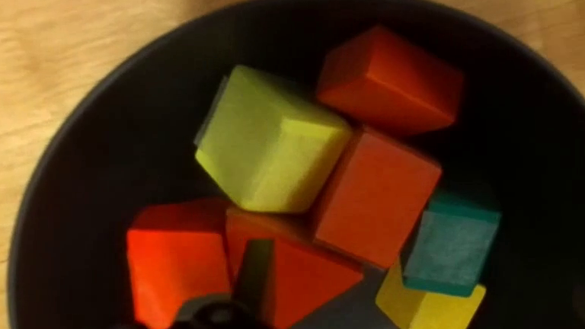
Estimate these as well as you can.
If the robot picked up the teal-green cube at (452, 249), it would carry it to the red wedge at (309, 272) by moving it to the left in the frame.
Moving the pale yellow many-sided block at (268, 142) over to the dark orange-red block at (390, 84) requires a horizontal shift in the frame to the right.
In order to be centred horizontally, the small yellow block at (435, 318) would have to be shifted to the left.
